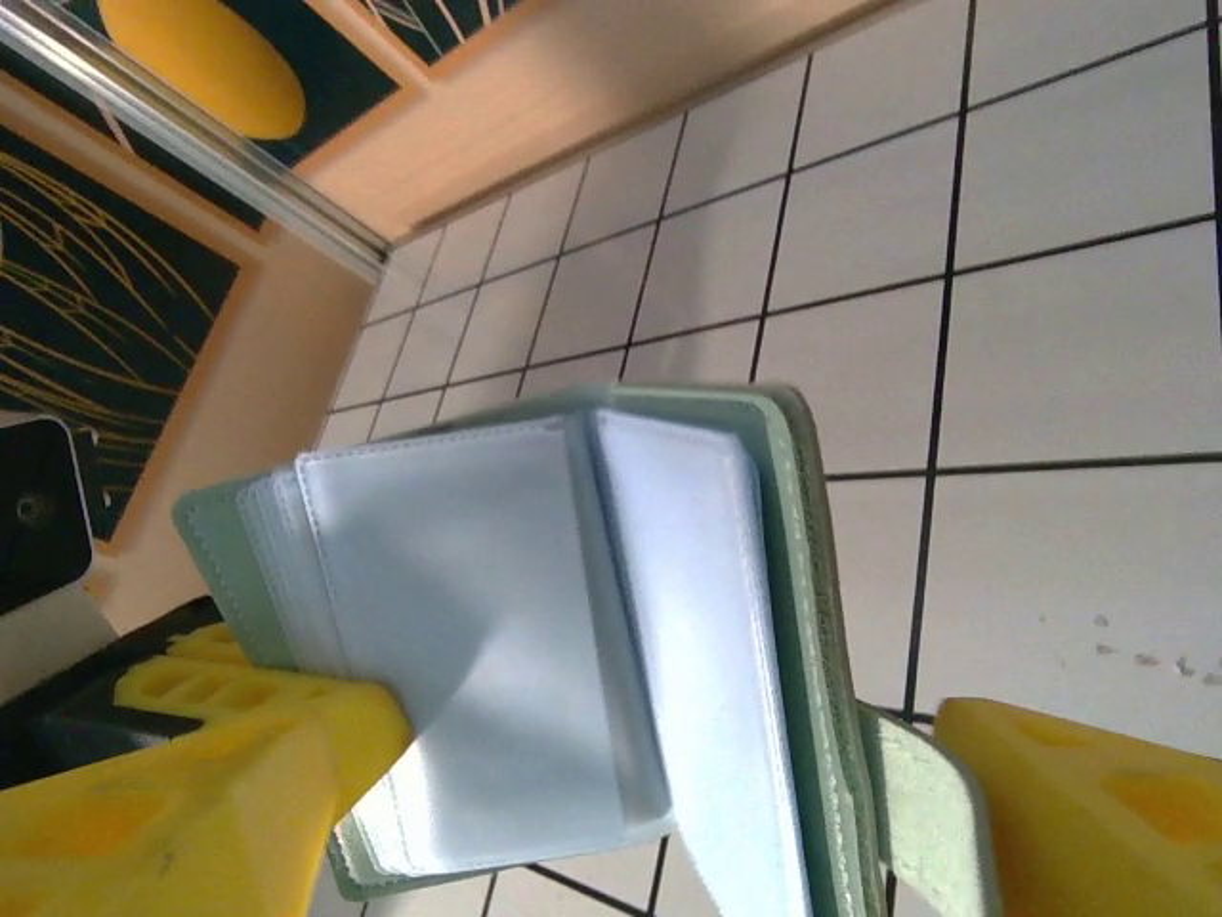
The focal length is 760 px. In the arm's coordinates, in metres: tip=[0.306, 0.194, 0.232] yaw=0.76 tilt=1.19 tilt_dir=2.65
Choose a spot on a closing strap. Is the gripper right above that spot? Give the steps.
Closing strap: at (921, 824)
Going straight down, the gripper lands at: (733, 779)
Offset right in the image ~ 0.026 m
Offset up in the image ~ -0.009 m
Image right, in the arm's axes = (cos(yaw), sin(yaw)) = (cos(0.76), sin(0.76)) = (0.725, 0.689)
Image up, in the arm's axes = (-sin(yaw), cos(yaw)) = (-0.689, 0.725)
Move = offset right * image right + offset up * image up = 0.026 * (0.725, 0.689) + (-0.009) * (-0.689, 0.725) = (0.025, 0.011) m
Goal = tip + move = (0.306, 0.194) + (0.025, 0.011) = (0.331, 0.205) m
Distance to move = sqrt(0.025**2 + 0.011**2) = 0.027 m
Lined up (within 0.02 m)? 0.027 >= 0.02, so no
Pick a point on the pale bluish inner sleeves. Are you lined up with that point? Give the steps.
Pale bluish inner sleeves: at (478, 648)
Going straight down, the gripper lands at: (733, 779)
Offset right in the image ~ -0.052 m
Offset up in the image ~ 0.032 m
Image right, in the arm's axes = (cos(yaw), sin(yaw)) = (cos(0.76), sin(0.76)) = (0.725, 0.689)
Image up, in the arm's axes = (-sin(yaw), cos(yaw)) = (-0.689, 0.725)
Move = offset right * image right + offset up * image up = -0.052 * (0.725, 0.689) + 0.032 * (-0.689, 0.725) = (-0.060, -0.013) m
Goal = tip + move = (0.306, 0.194) + (-0.060, -0.013) = (0.246, 0.181) m
Distance to move = sqrt((-0.060)**2 + (-0.013)**2) = 0.061 m
Lined up (within 0.02 m)? 0.061 >= 0.02, so no
